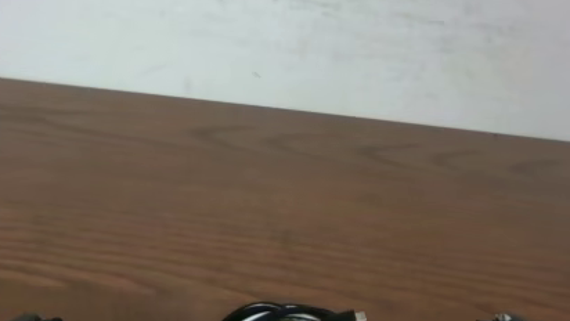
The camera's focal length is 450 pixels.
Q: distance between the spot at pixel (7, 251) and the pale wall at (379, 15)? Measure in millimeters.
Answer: 463 mm.
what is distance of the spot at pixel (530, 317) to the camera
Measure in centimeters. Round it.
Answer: 34 cm.
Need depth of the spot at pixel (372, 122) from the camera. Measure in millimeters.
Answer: 617 mm.
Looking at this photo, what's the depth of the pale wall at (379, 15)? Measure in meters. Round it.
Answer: 0.55 m.
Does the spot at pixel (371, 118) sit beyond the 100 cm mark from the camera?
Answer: No.
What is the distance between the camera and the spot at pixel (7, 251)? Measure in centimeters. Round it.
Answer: 31 cm.
